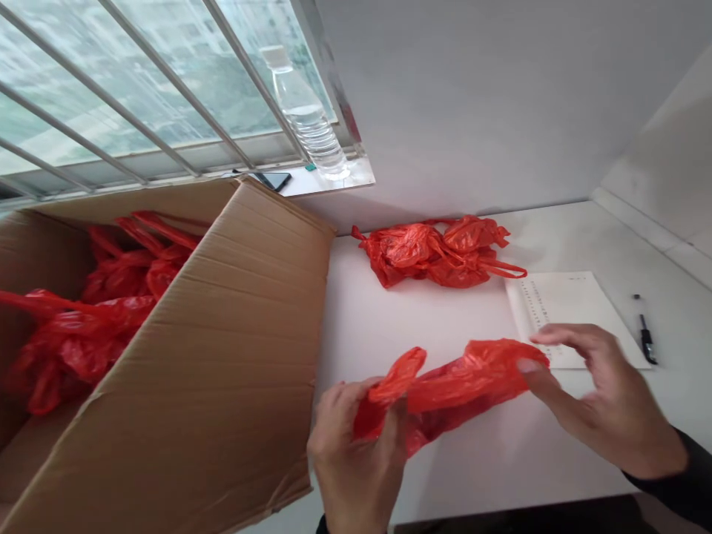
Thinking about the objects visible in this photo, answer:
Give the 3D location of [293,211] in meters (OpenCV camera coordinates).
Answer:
(-0.109, -0.136, 0.468)

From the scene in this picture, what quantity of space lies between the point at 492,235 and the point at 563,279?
17.2 cm

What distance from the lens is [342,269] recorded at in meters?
0.553

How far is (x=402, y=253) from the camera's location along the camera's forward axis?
0.427m

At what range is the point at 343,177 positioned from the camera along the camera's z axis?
50.9 centimetres

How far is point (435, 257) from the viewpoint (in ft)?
1.376

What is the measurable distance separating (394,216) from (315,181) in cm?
19.1

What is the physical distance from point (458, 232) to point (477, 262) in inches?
3.30

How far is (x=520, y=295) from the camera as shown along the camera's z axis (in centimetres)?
36.5

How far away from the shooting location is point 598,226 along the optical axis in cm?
42.7

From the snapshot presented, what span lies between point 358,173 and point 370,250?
0.736 feet

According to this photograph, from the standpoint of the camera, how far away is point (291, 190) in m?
0.511

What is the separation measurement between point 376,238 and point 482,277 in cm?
24.7

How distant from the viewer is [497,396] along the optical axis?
281mm

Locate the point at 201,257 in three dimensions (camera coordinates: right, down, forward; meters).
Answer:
(-0.172, -0.015, 0.318)

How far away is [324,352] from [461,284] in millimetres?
291

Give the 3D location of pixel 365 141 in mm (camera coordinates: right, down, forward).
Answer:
(18, -283, 405)

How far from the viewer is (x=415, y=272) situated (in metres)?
0.458
